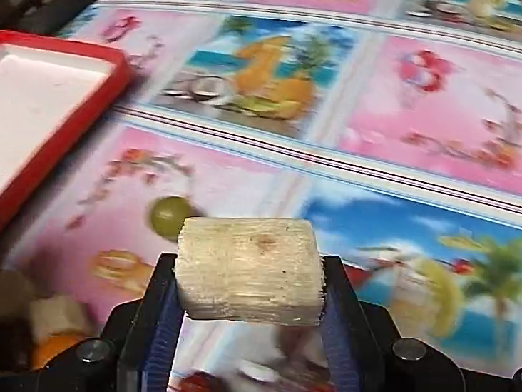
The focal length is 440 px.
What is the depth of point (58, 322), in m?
0.183
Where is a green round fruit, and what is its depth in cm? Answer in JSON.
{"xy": [169, 213], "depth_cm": 22.4}
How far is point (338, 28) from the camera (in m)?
0.345
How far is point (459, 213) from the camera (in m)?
0.211
